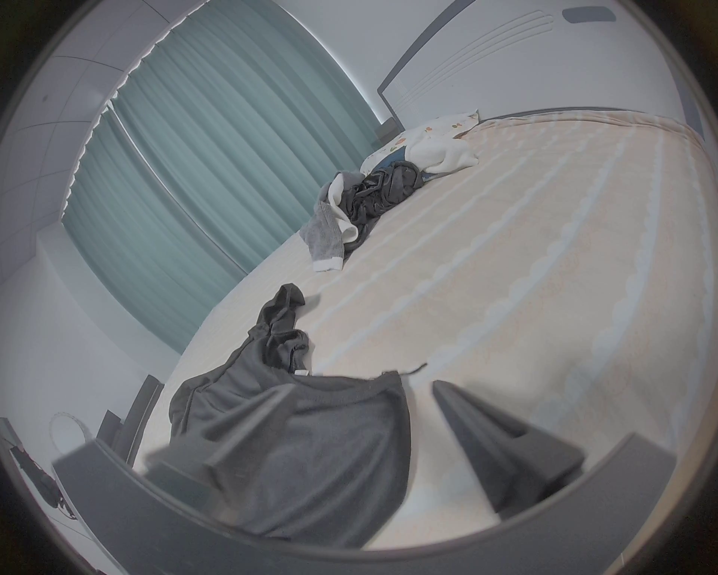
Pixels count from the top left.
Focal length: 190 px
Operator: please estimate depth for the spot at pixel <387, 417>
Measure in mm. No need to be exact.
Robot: 117
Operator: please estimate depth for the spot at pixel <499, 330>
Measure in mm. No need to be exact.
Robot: 119
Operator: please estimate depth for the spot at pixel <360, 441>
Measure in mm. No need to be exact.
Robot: 112
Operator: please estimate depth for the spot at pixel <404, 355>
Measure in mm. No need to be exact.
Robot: 156
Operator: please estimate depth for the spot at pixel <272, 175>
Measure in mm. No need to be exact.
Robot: 1319
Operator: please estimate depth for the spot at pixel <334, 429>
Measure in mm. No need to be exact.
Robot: 127
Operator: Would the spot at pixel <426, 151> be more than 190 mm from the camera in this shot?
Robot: Yes.
